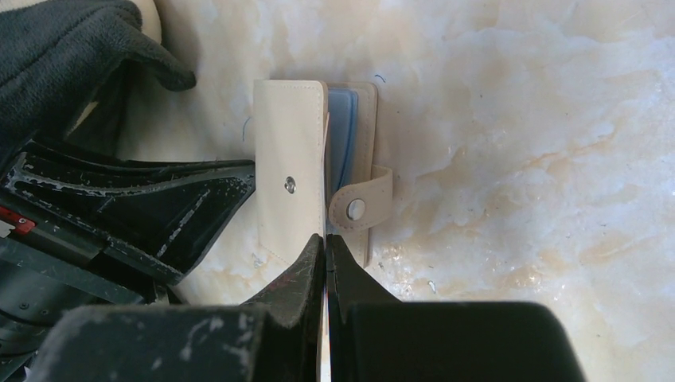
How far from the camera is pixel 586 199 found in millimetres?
131

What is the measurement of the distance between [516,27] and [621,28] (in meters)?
0.032

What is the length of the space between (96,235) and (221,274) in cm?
13.5

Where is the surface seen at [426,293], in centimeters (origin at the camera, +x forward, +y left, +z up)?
(18.2, -4.7, -5.3)

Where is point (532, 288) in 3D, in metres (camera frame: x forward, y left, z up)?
(0.150, -0.085, -0.042)

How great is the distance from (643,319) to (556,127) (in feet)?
0.261

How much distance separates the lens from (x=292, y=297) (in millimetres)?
81

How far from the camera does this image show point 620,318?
5.23 inches

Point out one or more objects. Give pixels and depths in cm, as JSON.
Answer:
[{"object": "blue card", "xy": [346, 135], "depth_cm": 17.5}]

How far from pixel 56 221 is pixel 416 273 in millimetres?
179

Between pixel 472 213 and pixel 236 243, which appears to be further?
pixel 236 243

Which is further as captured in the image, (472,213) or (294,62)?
(294,62)

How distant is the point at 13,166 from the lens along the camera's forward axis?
15.5cm

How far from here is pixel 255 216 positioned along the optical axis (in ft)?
0.825

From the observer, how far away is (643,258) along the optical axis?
125mm

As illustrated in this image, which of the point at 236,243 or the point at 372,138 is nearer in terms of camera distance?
the point at 372,138

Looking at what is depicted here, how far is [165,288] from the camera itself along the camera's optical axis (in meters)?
0.203

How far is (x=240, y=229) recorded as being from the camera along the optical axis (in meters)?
0.265
